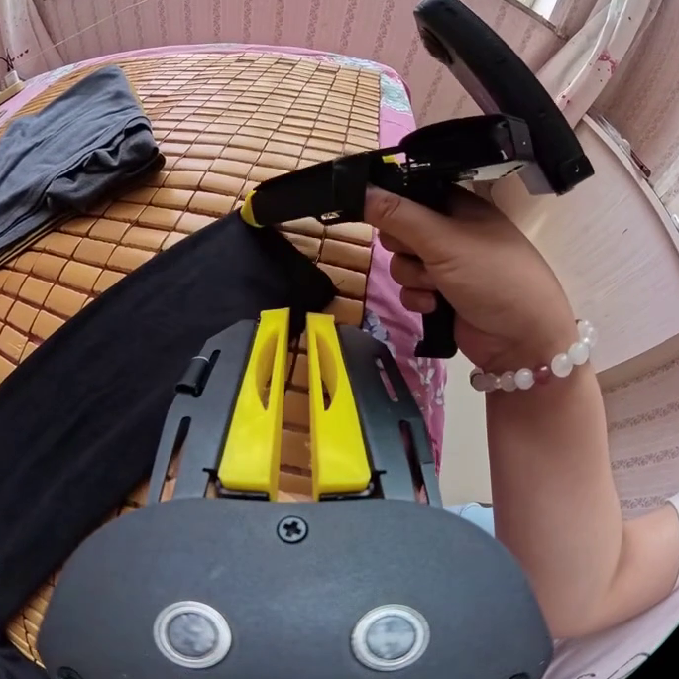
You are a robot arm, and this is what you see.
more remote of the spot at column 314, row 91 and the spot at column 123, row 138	the spot at column 314, row 91
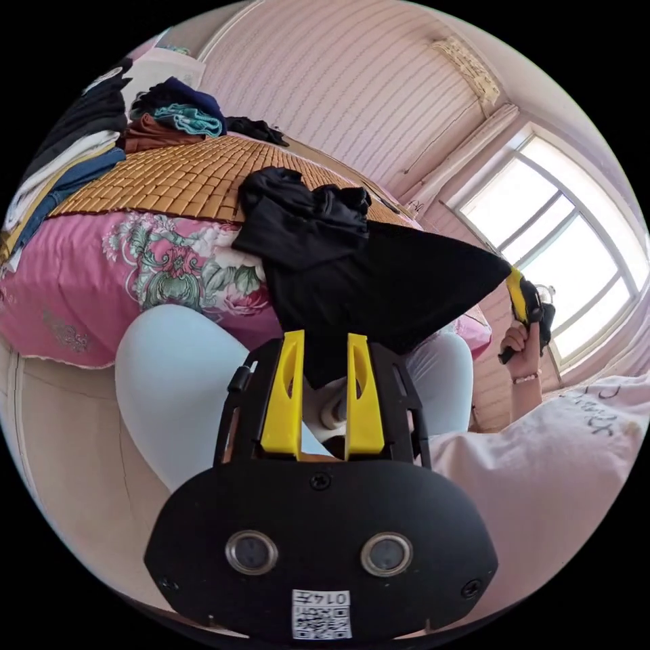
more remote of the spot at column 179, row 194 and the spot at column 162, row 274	the spot at column 179, row 194
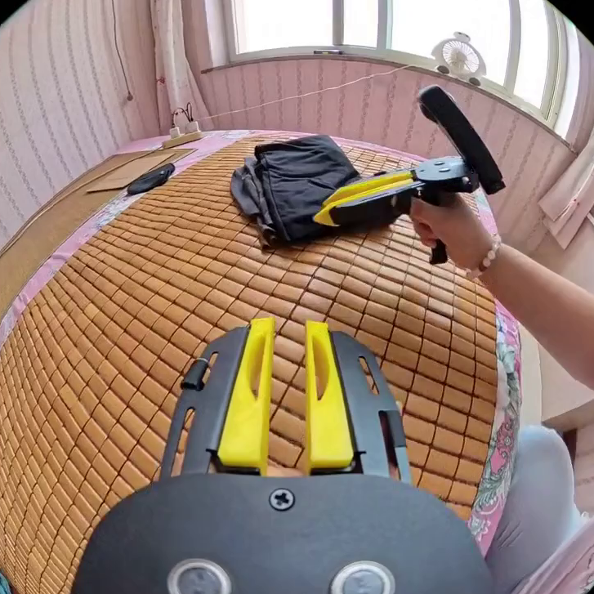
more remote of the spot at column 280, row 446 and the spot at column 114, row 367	the spot at column 114, row 367
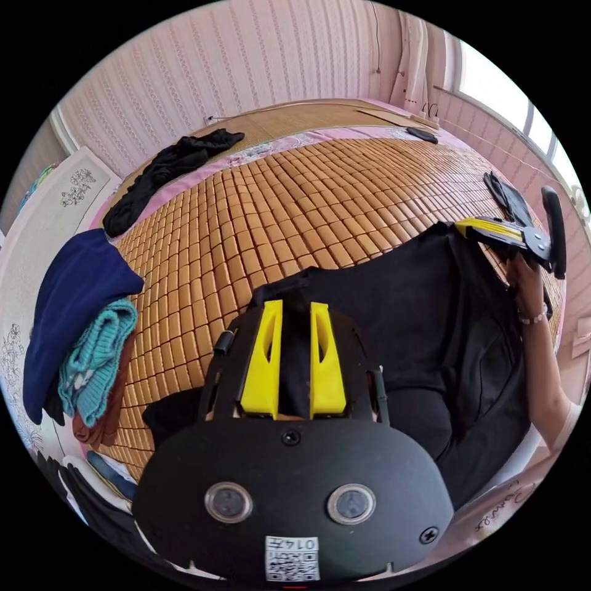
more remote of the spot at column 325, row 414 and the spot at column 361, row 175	the spot at column 361, row 175
